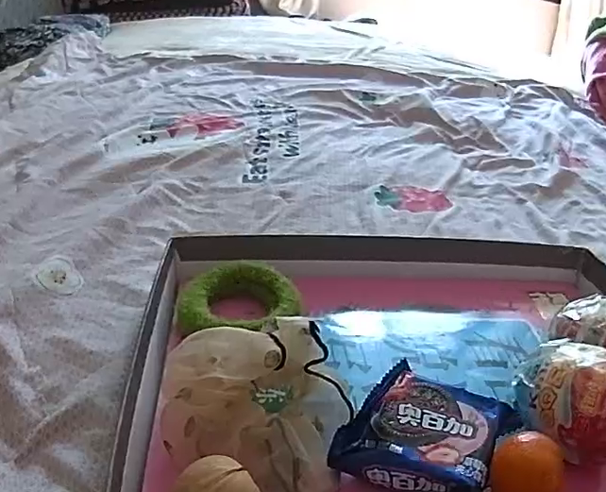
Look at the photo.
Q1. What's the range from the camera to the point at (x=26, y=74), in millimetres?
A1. Estimated at 854 mm.

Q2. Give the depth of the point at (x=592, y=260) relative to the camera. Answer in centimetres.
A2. I'd say 39.3 cm.

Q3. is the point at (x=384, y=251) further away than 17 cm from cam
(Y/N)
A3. Y

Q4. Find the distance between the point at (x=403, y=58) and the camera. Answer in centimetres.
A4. Its depth is about 122.8 cm.

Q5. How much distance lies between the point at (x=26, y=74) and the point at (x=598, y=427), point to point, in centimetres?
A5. It's about 92.6 cm.

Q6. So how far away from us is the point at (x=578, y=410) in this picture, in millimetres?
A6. About 229 mm from the camera.

